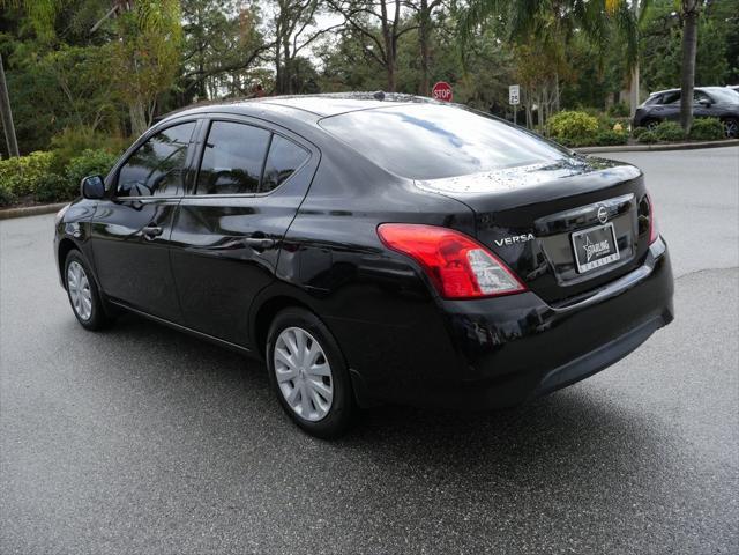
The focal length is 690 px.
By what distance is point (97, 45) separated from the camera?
30.0 meters

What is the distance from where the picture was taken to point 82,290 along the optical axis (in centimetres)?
534

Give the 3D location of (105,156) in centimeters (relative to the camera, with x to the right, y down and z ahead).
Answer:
(-586, -268, 1523)

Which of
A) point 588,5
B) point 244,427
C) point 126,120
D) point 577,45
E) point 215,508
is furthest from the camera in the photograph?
point 126,120

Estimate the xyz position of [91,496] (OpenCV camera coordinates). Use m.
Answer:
(-1.22, 0.96, 3.01)

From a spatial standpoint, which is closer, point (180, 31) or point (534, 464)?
point (534, 464)

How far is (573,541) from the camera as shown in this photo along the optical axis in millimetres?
2525

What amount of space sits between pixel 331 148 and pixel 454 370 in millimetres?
1222

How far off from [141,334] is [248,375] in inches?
52.8

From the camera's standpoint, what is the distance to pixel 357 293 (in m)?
2.90

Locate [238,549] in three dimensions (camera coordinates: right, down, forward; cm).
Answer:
(-50, 103, 260)

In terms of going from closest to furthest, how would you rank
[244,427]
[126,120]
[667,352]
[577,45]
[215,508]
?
[215,508] → [244,427] → [667,352] → [577,45] → [126,120]

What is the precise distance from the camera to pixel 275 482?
3.05m

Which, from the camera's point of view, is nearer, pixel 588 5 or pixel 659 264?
pixel 659 264

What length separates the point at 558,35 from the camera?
19844mm

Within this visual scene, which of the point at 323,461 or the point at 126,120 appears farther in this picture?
the point at 126,120

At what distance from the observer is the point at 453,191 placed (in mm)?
2852

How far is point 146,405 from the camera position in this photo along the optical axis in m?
3.94

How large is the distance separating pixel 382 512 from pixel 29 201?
1424cm

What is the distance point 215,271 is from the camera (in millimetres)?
3680

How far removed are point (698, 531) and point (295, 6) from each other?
113 ft

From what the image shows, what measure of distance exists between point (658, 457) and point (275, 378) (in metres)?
1.86

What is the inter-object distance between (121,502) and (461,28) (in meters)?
18.6
